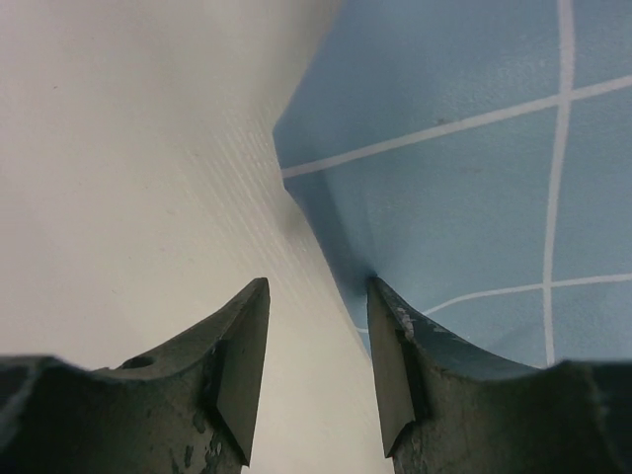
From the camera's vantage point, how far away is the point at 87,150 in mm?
168

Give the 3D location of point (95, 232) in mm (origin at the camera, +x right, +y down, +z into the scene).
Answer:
(-115, -2, 193)

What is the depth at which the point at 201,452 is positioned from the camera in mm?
70

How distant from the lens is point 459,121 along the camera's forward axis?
0.126 m

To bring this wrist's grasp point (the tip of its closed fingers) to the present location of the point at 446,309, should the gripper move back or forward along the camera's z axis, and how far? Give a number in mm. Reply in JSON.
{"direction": "forward", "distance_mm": 19}

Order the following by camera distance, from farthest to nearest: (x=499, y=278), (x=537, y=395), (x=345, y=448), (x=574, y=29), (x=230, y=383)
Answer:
(x=345, y=448) > (x=499, y=278) > (x=574, y=29) > (x=230, y=383) > (x=537, y=395)

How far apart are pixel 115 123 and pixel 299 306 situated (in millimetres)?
114

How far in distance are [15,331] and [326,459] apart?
229 mm

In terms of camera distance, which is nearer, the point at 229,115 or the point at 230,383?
the point at 230,383

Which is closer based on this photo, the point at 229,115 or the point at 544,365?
the point at 229,115

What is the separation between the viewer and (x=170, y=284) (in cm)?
20.1

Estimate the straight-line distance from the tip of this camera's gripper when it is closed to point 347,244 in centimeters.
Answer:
2.3

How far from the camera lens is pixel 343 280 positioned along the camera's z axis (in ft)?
0.564

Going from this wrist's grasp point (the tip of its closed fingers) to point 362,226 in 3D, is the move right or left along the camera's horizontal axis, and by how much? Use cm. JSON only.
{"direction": "right", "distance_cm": 1.9}

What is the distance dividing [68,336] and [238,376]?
0.712 feet

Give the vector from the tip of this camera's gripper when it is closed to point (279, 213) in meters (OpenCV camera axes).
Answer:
(-0.015, -0.029, 0.013)

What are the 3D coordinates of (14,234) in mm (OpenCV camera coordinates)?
(-168, -1, 208)

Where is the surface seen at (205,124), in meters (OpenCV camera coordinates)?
(-0.045, -0.043, 0.148)

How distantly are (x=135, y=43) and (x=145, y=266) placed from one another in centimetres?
10.6

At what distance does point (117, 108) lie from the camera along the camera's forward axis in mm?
153

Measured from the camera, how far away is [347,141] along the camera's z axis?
0.138 m

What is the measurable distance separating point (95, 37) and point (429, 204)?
0.138 metres

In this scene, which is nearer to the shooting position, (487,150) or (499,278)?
(487,150)

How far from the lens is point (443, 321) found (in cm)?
17.2

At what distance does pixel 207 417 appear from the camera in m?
0.071

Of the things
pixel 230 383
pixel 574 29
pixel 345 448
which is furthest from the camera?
pixel 345 448

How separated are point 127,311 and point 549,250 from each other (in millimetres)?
215
